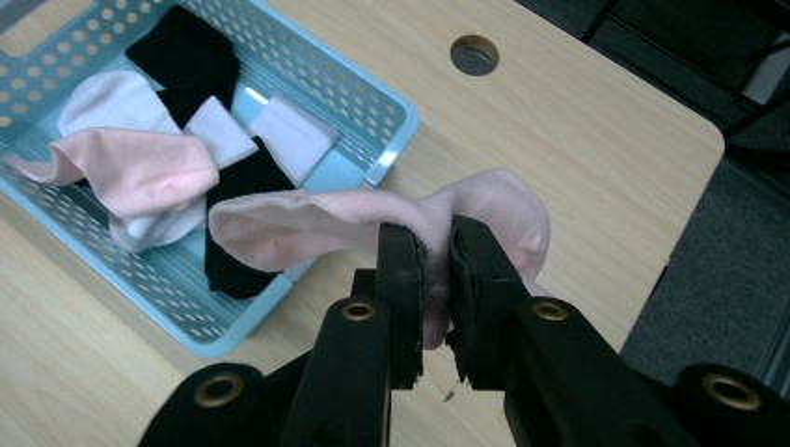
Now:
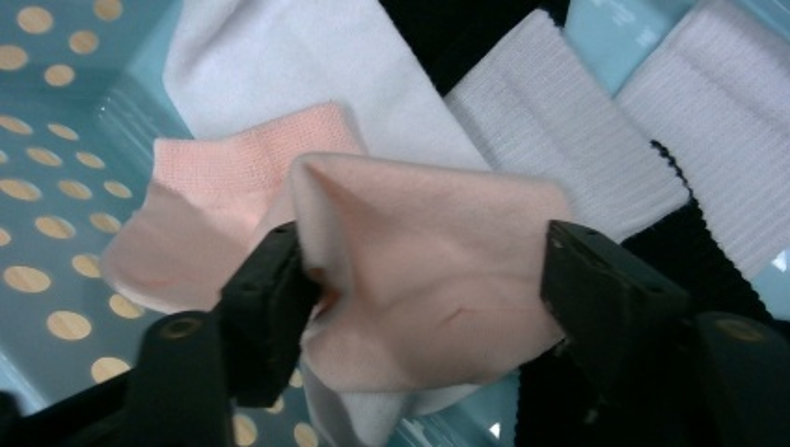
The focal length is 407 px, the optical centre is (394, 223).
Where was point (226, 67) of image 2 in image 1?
[89, 120]
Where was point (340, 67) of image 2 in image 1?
[140, 117]
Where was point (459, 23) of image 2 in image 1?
[187, 102]
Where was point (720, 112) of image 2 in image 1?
[283, 128]
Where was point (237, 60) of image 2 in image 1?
[95, 117]
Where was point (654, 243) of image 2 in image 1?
[252, 165]
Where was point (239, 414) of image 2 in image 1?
[77, 220]
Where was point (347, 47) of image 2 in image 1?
[143, 110]
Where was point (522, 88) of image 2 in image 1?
[208, 120]
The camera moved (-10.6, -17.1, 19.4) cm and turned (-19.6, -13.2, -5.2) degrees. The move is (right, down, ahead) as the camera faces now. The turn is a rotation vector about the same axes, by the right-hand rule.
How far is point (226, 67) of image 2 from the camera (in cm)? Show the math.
In image 1: (89, 120)
Lens distortion: small
With the camera's turn undone = (89, 120) rotated by (19.6, 13.2, 5.2) degrees = (198, -47)
Disparity in y = -47 - 67 = -114 px
Pixels from centre = -47 - 223 = -270 px
Depth = (focal length × move down - pixels from centre × move ahead) / disparity = (407 × (-17.1) - (-270) × 19.4) / (-114) = (-6959.7 - (-5238)) / (-114) = -1721.7 / (-114) = 15.1 cm
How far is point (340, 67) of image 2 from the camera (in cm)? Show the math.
In image 1: (140, 117)
Lens distortion: small
With the camera's turn undone = (140, 117) rotated by (19.6, 13.2, 5.2) degrees = (244, -51)
Disparity in y = -51 - 67 = -118 px
Pixels from centre = -51 - 223 = -274 px
Depth = (focal length × move down - pixels from centre × move ahead) / disparity = (407 × (-17.1) - (-274) × 19.4) / (-118) = (-6959.7 - (-5315.6)) / (-118) = -1644.1 / (-118) = 13.9 cm
